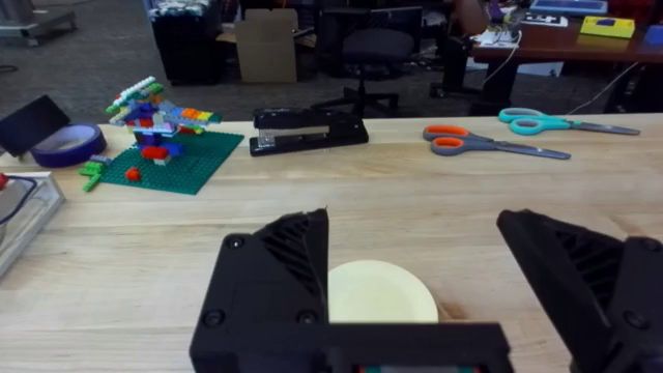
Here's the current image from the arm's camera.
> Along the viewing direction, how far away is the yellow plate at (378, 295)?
35.3 cm
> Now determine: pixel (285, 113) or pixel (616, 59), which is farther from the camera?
pixel (616, 59)
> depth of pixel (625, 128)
60.7 cm
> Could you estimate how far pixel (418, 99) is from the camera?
285.7 cm
